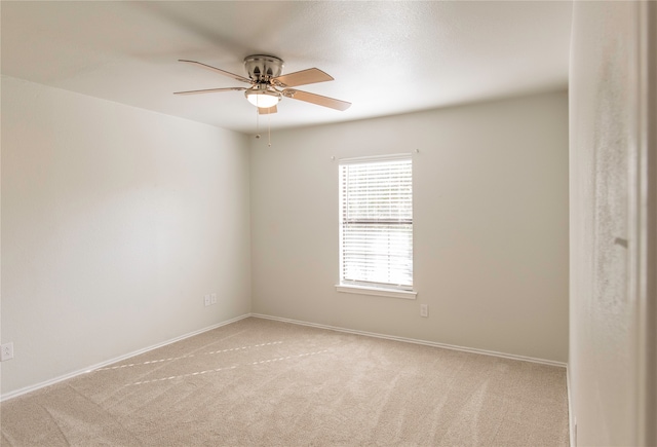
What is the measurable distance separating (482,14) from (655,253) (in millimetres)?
2157

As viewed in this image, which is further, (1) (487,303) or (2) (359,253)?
(2) (359,253)

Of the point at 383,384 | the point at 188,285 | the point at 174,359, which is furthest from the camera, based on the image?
the point at 188,285

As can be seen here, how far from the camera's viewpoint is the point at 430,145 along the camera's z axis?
4152mm

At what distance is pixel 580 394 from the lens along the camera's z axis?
1.63 m

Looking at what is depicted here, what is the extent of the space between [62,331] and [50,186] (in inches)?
48.1

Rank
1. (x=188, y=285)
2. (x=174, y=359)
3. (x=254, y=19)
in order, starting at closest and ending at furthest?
(x=254, y=19)
(x=174, y=359)
(x=188, y=285)

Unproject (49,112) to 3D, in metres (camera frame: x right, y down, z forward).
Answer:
(-2.29, -0.91, 3.32)

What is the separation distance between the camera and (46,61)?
9.12 feet

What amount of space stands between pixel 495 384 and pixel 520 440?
2.54ft

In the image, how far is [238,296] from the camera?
208 inches

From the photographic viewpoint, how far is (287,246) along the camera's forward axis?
5.13 meters

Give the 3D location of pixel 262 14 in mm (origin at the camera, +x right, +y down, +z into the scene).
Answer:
(-356, -1120, 2172)

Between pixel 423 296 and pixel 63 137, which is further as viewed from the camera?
pixel 423 296

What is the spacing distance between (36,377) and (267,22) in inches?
128

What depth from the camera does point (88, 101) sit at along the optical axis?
359cm

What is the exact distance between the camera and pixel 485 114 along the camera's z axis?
3.88m

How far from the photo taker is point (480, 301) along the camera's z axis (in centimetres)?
394

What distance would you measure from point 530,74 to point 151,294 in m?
4.01

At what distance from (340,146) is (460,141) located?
54.1 inches

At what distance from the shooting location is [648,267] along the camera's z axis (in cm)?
43

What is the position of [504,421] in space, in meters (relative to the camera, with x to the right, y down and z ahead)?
(1.16, 1.30, 2.65)

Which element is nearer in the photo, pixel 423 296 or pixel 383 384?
pixel 383 384
